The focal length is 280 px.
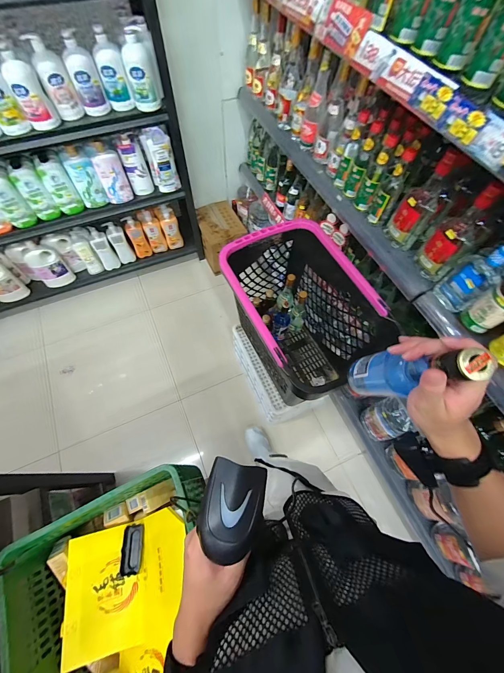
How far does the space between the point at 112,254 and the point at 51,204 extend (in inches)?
14.68

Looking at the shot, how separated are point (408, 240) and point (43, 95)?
4.221ft

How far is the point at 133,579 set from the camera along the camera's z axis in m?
0.71

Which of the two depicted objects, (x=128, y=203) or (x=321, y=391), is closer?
(x=321, y=391)

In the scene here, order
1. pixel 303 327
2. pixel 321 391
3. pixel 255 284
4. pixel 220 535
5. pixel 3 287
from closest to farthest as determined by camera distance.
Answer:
pixel 220 535
pixel 321 391
pixel 255 284
pixel 303 327
pixel 3 287

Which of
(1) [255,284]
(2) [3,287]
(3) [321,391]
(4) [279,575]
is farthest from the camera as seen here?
(2) [3,287]

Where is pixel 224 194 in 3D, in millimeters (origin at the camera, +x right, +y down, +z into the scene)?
(-167, -849, 1659)

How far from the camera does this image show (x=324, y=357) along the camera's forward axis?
121.7 centimetres

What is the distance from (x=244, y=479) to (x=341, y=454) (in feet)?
3.81

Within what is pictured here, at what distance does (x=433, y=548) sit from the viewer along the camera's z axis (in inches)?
40.31

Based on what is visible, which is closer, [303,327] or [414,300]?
[414,300]

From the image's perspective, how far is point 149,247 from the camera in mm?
1619

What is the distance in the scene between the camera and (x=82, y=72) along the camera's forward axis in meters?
0.95

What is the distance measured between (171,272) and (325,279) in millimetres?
1118

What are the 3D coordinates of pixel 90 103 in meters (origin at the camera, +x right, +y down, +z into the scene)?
(-0.593, -0.854, 1.017)

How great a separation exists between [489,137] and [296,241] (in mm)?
634

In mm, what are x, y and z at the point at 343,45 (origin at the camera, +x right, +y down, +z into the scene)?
(221, -703, 670)

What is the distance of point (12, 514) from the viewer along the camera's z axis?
74.8 centimetres

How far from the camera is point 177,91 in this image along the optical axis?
1.23 meters

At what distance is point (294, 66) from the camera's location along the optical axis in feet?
3.11

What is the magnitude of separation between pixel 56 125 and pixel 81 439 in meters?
1.29

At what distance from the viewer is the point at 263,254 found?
1.03 metres

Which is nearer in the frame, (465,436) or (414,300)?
(465,436)
